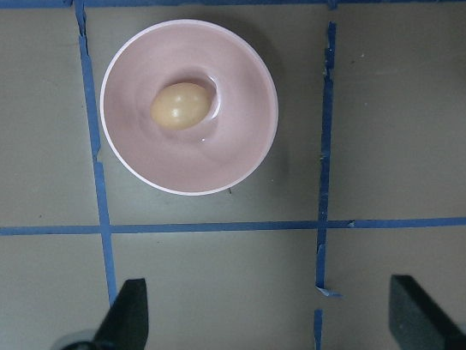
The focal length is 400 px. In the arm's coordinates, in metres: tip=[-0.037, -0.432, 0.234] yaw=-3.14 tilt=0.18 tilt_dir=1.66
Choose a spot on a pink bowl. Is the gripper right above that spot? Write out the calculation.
Pink bowl: at (204, 159)
Where the gripper would land: (244, 144)
Error right in the picture ≈ -0.037 m
Error up in the picture ≈ -0.016 m
Picture right, in the arm's axes = (cos(yaw), sin(yaw)) = (cos(-3.14), sin(-3.14)) = (-1.000, -0.002)
Picture up, in the arm's axes = (-sin(yaw), cos(yaw)) = (0.002, -1.000)
Move = error right × picture right + error up × picture up = -0.037 × (-1.000, -0.002) + (-0.016) × (0.002, -1.000) = (0.037, 0.016) m
New position = tip + move = (-0.037, -0.432) + (0.037, 0.016) = (0.000, -0.416) m
Length of the move = √(0.037² + 0.016²) = 0.040 m
Lined up (within 0.02 m)? 0.040 ≥ 0.02, so no
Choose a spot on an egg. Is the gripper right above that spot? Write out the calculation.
Egg: at (182, 105)
Where the gripper would land: (244, 144)
Error right in the picture ≈ -0.054 m
Error up in the picture ≈ 0.038 m
Picture right, in the arm's axes = (cos(yaw), sin(yaw)) = (cos(-3.14), sin(-3.14)) = (-1.000, -0.002)
Picture up, in the arm's axes = (-sin(yaw), cos(yaw)) = (0.002, -1.000)
Move = error right × picture right + error up × picture up = -0.054 × (-1.000, -0.002) + 0.038 × (0.002, -1.000) = (0.054, -0.038) m
New position = tip + move = (-0.037, -0.432) + (0.054, -0.038) = (0.017, -0.470) m
Length of the move = √(0.054² + (-0.038)²) = 0.066 m
Lined up (within 0.02 m)? 0.066 ≥ 0.02, so no
